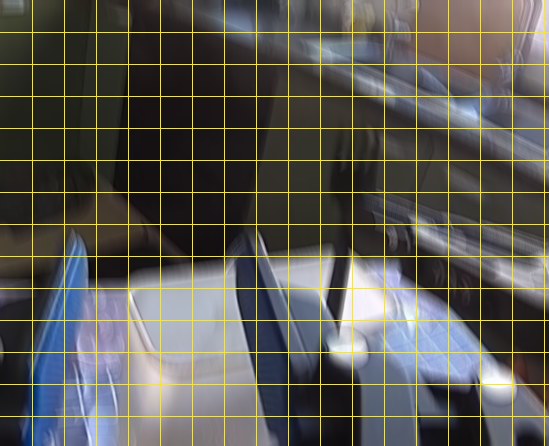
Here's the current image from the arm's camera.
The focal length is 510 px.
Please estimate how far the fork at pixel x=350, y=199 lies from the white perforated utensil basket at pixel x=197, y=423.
14.0cm
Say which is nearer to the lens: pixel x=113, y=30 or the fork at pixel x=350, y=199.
The fork at pixel x=350, y=199
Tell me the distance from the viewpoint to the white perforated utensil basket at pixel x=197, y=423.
24.6cm
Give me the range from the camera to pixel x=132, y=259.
157.4cm
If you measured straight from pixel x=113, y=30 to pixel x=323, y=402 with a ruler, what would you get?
162.1cm
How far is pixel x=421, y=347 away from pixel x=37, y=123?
161.0cm
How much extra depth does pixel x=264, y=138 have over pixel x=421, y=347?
68.7cm
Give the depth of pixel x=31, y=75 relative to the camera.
153.3cm
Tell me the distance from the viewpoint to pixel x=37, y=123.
166.4cm
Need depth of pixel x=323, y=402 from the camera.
8.1cm
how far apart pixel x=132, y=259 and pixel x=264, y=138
65.7cm
